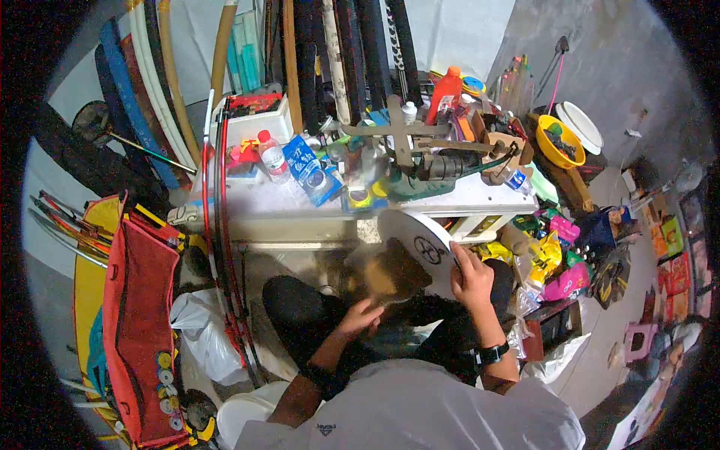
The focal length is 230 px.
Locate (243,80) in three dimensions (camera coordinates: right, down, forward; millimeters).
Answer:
(-562, -610, 744)

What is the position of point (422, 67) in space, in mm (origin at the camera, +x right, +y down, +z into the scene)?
(227, -692, 859)

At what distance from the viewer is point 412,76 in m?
0.695

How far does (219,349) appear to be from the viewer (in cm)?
59.0

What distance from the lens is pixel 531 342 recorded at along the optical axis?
0.733 metres

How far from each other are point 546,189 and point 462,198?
0.471m

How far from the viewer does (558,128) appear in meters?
0.783

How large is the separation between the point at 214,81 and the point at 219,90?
0.054 meters

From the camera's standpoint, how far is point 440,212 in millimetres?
685

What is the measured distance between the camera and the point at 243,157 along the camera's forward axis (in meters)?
0.663

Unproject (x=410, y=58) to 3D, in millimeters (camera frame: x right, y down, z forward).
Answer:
(131, -567, 653)

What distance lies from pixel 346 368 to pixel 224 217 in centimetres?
56.3

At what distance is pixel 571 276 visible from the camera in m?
0.827

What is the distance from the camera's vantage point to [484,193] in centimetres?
69.2

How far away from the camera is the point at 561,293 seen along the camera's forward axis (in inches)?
32.80

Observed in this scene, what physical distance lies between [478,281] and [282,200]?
1.897 ft
